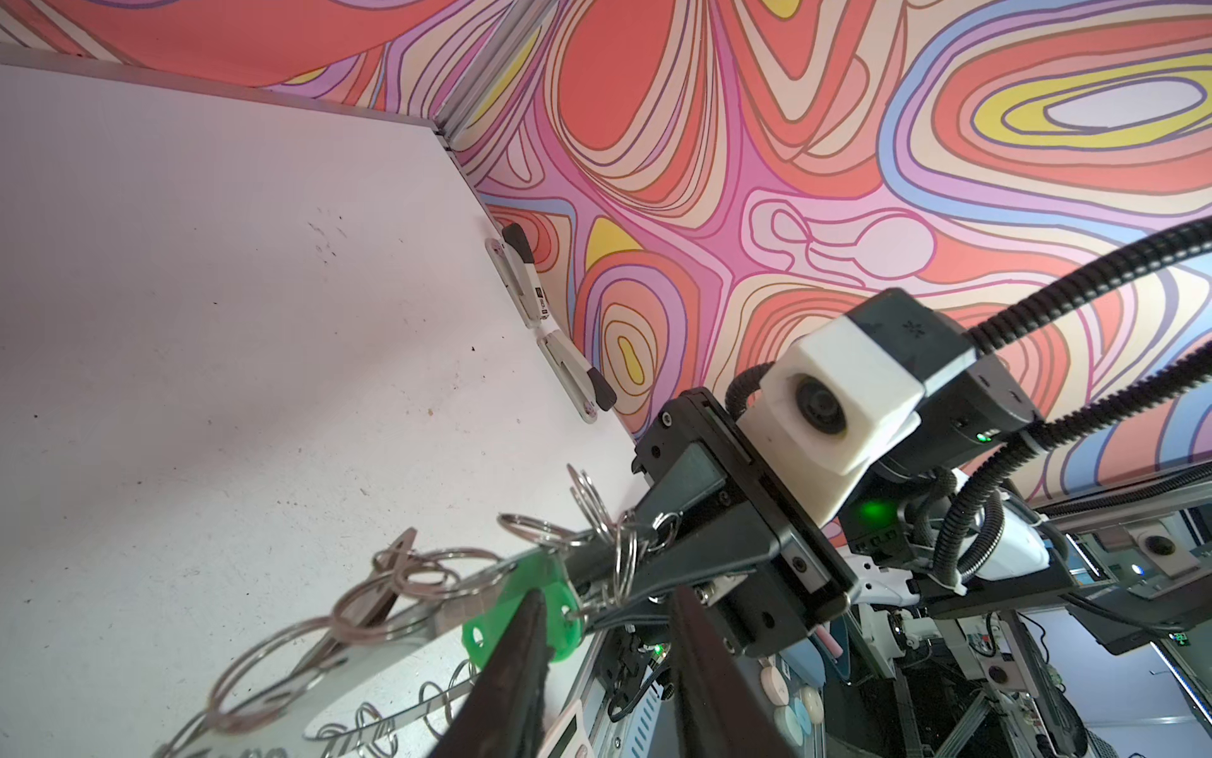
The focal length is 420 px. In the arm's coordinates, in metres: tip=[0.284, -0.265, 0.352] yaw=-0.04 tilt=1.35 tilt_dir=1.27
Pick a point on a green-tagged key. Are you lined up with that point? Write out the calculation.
Green-tagged key: pixel (558, 590)
Where the gripper would land if lowered straight down: (195, 735)
Gap right in the picture: about 0.001 m
Gap up in the picture: about 0.008 m
Picture right, in the arm's axes = (cos(yaw), sin(yaw)) = (cos(-0.04), sin(-0.04)) = (0.999, -0.040)
Picture up, in the arm's axes = (-sin(yaw), cos(yaw)) = (0.040, 0.999)
Move = gap right * picture right + gap up * picture up = 0.001 * (0.999, -0.040) + 0.008 * (0.040, 0.999) = (0.001, 0.008) m
Goal = tip + move = (0.284, -0.265) + (0.001, 0.008) = (0.285, -0.257) m
Length of the move = sqrt(0.001^2 + 0.008^2) = 0.008 m
Lined up (within 0.02 m)? 0.008 < 0.02, so yes
